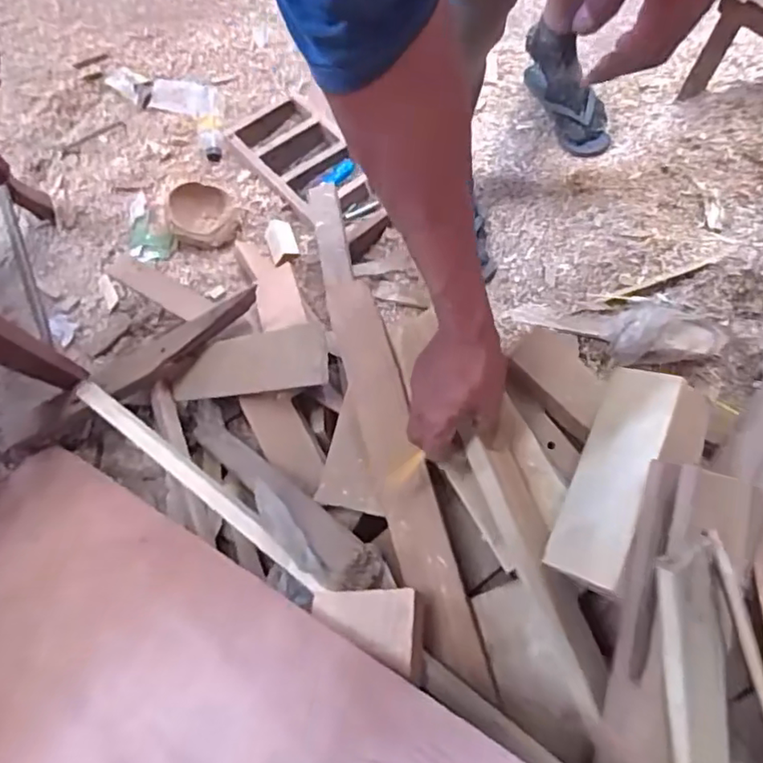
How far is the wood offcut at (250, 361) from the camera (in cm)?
81.2
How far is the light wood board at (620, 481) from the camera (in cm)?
55.0
